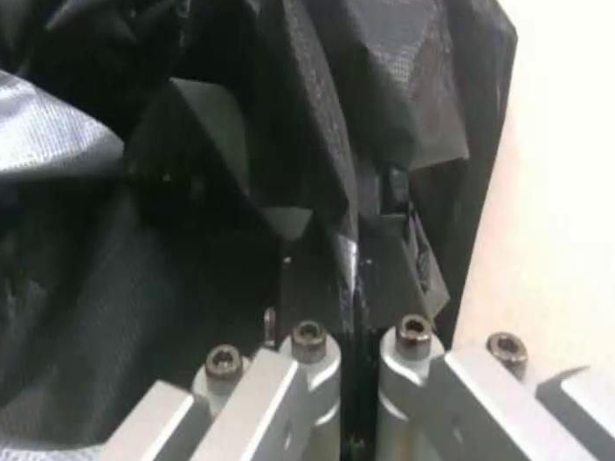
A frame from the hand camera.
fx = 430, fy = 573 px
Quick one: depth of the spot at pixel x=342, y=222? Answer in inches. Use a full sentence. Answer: The distance between the lens and the spot at pixel x=342, y=222 is 4.5 inches.
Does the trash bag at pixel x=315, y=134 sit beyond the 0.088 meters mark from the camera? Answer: yes
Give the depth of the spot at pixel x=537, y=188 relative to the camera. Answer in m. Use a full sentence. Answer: In camera coordinates, the spot at pixel x=537, y=188 has a depth of 0.252 meters.
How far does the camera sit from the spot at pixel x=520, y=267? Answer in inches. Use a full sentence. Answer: From the lens, the spot at pixel x=520, y=267 is about 9.9 inches away.
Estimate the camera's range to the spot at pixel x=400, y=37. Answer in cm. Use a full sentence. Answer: Seen from the camera, the spot at pixel x=400, y=37 lies at a depth of 13.3 centimeters.
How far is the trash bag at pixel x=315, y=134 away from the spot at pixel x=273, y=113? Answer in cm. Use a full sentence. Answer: The vector from the trash bag at pixel x=315, y=134 to the spot at pixel x=273, y=113 has a length of 1.6 centimeters.
